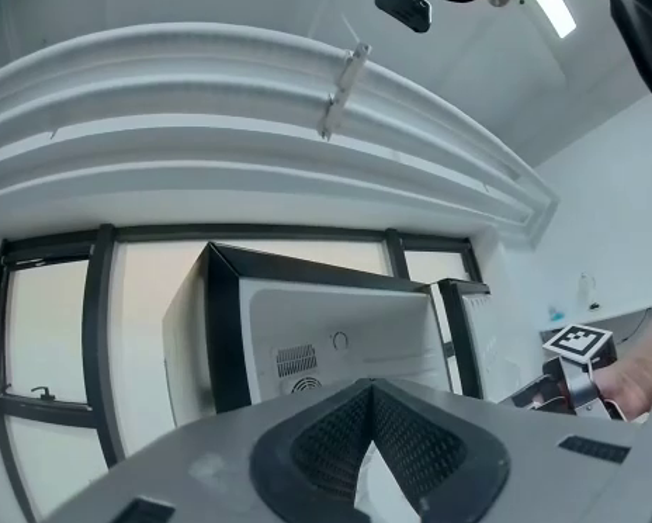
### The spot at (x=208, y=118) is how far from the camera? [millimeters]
I'd estimate 760 mm.

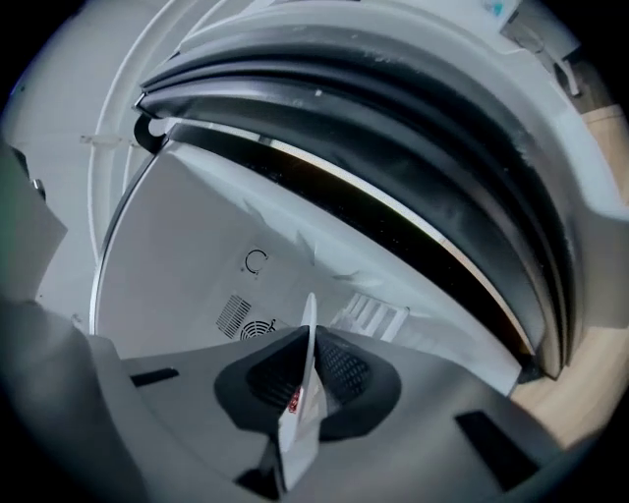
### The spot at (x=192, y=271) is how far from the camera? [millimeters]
I'd estimate 185 mm.

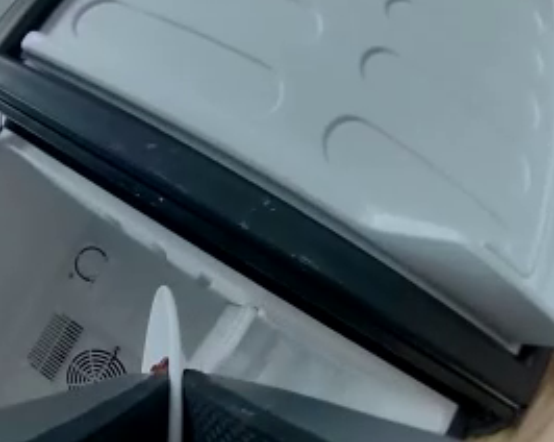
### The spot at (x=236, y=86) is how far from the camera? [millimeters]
I'd estimate 176 mm.

